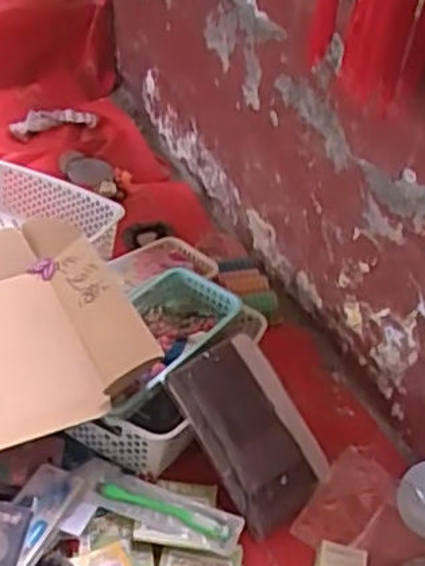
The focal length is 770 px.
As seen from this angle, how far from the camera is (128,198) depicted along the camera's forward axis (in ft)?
4.959

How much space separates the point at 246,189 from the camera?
1347mm

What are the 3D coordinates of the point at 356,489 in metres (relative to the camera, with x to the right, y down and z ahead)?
(0.182, 0.263, 0.989)

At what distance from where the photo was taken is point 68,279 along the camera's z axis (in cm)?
108.8

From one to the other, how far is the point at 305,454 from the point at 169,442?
192 millimetres

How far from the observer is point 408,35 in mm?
827

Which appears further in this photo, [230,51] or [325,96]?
[230,51]

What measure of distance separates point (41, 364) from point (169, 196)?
22.11 inches

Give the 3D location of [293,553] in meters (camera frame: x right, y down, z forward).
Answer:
(0.094, 0.317, 0.904)

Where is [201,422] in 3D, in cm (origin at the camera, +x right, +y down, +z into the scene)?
(-1.3, 16.7, 91.9)

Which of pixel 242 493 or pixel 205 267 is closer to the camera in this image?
pixel 242 493

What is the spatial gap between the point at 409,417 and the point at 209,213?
60.4 centimetres

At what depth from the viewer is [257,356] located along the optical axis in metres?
1.022

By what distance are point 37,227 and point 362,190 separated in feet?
1.595

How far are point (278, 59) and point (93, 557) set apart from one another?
71.4 cm

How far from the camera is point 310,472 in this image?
3.155 feet

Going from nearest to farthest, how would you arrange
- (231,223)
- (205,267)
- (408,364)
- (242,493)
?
(242,493), (408,364), (205,267), (231,223)

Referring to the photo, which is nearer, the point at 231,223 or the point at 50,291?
the point at 50,291

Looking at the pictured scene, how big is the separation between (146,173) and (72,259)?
551 millimetres

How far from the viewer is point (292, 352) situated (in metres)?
1.171

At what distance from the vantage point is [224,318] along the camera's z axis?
104.3 cm

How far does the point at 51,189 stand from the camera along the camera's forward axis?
1361 mm

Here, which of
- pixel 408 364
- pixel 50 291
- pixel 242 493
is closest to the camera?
pixel 242 493
